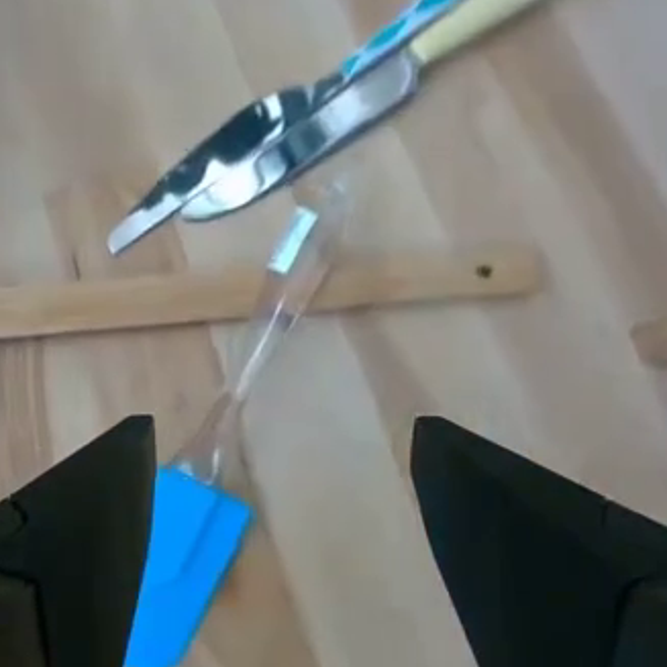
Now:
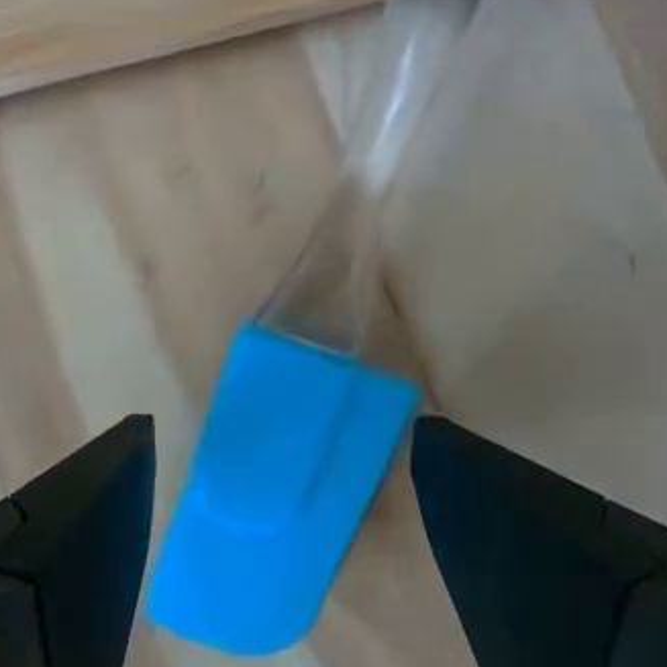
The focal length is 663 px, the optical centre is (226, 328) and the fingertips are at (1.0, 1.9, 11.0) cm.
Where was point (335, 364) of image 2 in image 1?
[210, 490]
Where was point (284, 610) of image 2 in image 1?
[165, 642]
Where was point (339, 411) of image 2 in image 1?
[209, 512]
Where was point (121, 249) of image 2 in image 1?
[100, 420]
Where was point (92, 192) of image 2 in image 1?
[90, 389]
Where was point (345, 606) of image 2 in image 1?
[205, 648]
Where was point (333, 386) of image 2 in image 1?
[207, 498]
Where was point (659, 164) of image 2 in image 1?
[377, 407]
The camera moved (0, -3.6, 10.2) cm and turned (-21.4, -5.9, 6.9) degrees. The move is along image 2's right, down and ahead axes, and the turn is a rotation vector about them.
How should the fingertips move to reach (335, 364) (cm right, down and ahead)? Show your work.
Match in image 1: (210, 490)
Lens distortion: small
Corrected for the turn = (210, 490) rotated by (21.4, 5.9, -6.9) degrees = (283, 236)
Parallax in y = 236 - 364 = -128 px
Pixels from centre = 236 - 328 = -92 px
Depth = (focal length * move down - pixels from centre * move ahead) / parallax = (663 * (-3.6) - (-92) * 10.2) / (-128) = (-2386.8 - (-938.4)) / (-128) = -1448.4 / (-128) = 11.3 cm
Right of the camera = (x - centre x) * depth / focal length = (335 - 226) * 11.3 / 663 = 1.9 cm
Down from the camera = (y - centre y) * depth / focal length = (364 - 328) * 11.3 / 663 = 0.6 cm
From the fingertips = (right, down, depth) - fingertips = (1.9, 0.6, 11.3) - (1.0, 1.9, 11.0) = (0.9, -1.3, 0.3) cm
Between the fingers? maybe
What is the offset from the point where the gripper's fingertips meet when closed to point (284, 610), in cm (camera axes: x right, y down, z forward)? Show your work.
Match in image 1: (165, 642)
Lens distortion: small
Corrected for the turn = (165, 642) rotated by (21.4, 5.9, -6.9) degrees = (257, 374)
Parallax in y = 374 - 610 = -236 px
Pixels from centre = 374 - 328 = 46 px
Depth = (focal length * move down - pixels from centre * move ahead) / parallax = (663 * (-3.6) - 46 * 10.2) / (-236) = (-2386.8 - 469.2) / (-236) = -2856 / (-236) = 12.1 cm
Right of the camera = (x - centre x) * depth / focal length = (284 - 226) * 12.1 / 663 = 1.1 cm
Down from the camera = (y - centre y) * depth / focal length = (610 - 328) * 12.1 / 663 = 5.1 cm
From the fingertips = (right, down, depth) - fingertips = (1.1, 5.1, 12.1) - (1.0, 1.9, 11.0) = (0.1, 3.2, 1.1) cm
Between the fingers? no
